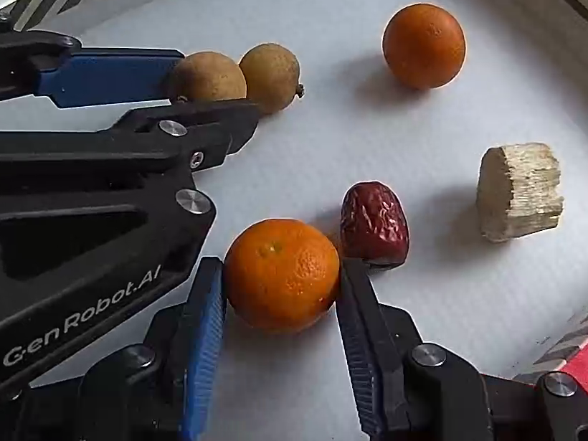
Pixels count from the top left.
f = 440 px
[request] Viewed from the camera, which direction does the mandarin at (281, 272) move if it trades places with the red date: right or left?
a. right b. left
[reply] a.
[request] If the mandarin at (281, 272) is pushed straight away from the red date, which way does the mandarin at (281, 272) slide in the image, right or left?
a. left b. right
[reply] a.
